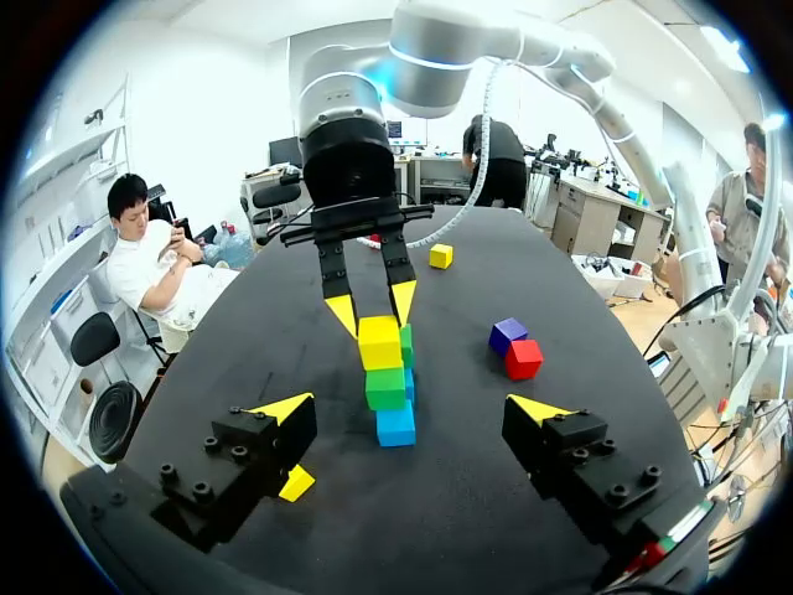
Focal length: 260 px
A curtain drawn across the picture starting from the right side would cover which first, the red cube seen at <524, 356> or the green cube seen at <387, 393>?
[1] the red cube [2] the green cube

1

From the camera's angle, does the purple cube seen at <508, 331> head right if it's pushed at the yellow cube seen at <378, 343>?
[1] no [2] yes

1

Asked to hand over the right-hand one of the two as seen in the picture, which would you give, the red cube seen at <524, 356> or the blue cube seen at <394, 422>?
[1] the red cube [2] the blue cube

1

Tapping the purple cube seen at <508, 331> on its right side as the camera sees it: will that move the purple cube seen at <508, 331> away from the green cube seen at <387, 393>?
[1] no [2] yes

1

